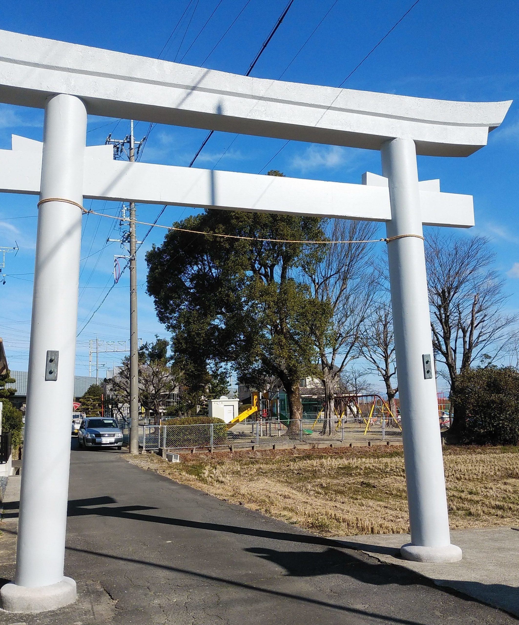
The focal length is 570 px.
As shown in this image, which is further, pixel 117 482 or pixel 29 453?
pixel 117 482

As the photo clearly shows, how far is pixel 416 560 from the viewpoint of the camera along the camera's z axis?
589 cm

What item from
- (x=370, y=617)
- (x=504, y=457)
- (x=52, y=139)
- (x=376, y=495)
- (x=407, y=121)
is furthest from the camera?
(x=504, y=457)

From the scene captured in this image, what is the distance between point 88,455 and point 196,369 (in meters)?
6.37

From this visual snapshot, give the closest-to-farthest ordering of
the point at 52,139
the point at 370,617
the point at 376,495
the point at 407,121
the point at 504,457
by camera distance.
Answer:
the point at 370,617, the point at 52,139, the point at 407,121, the point at 376,495, the point at 504,457

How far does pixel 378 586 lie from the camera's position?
5.09 meters

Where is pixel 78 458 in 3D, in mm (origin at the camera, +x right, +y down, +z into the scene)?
(-6690, 5396, 20984)

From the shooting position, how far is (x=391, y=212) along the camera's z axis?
22.1 ft

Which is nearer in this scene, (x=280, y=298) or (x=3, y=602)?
(x=3, y=602)

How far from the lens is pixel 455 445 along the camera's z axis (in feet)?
84.6

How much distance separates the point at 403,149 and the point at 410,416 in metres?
3.13

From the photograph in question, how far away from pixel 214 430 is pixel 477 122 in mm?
18028

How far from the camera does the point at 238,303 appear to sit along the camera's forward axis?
25.2 meters

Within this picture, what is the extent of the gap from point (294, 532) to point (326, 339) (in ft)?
62.4

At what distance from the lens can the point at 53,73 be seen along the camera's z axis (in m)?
5.49

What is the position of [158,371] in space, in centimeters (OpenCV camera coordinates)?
(-682, 399, 3816)

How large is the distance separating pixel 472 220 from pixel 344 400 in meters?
29.2

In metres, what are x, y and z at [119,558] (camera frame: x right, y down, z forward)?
(-1.52, 2.68, 6.15)

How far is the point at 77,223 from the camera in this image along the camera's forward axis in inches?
214

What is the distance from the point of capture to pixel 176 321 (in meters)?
27.4

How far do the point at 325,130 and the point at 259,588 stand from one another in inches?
191

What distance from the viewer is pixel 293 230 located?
26156 mm
